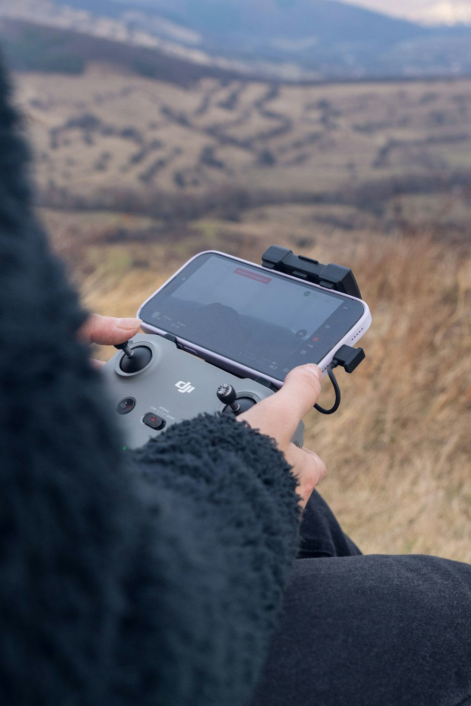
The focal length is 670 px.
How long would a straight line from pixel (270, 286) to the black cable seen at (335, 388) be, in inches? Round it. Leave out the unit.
4
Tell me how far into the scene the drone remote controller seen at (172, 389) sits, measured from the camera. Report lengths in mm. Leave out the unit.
418
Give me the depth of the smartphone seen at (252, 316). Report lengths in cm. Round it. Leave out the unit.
45
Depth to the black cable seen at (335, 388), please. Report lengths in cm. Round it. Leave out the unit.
42
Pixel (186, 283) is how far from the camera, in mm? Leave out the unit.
486
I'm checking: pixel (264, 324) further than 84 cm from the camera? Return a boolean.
false
